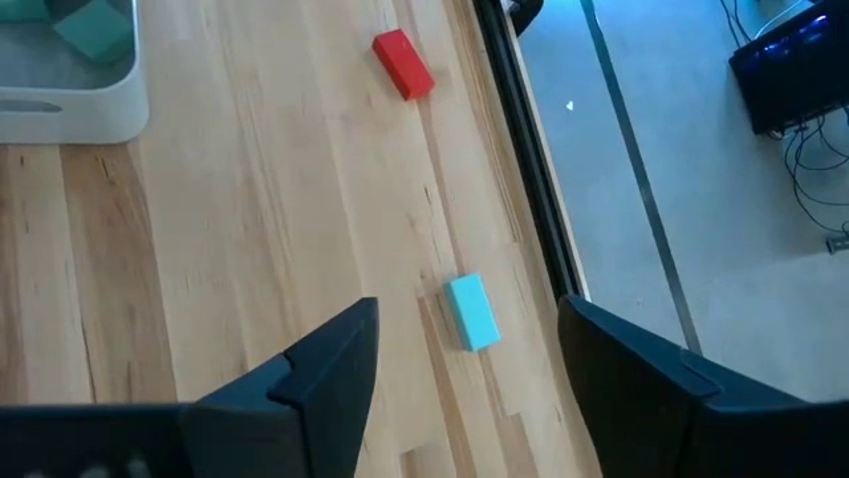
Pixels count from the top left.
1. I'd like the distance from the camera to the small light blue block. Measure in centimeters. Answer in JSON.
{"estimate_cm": 36.2}
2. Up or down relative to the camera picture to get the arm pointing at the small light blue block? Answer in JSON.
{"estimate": "down"}
